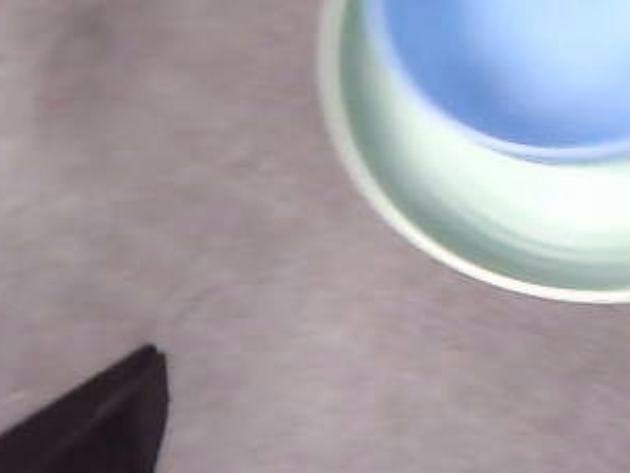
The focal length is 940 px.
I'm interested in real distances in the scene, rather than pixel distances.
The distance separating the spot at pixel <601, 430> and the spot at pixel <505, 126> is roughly ten centimetres.
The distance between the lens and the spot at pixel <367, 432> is thirty-two centimetres.
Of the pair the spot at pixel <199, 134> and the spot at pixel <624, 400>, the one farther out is the spot at pixel <199, 134>.
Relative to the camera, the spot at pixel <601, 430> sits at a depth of thirty centimetres.
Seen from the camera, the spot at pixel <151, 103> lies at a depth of thirty-nine centimetres.
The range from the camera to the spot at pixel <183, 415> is thirty-five centimetres.
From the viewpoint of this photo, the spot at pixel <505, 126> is thirty-one centimetres away.
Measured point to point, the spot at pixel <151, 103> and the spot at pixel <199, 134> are three centimetres apart.
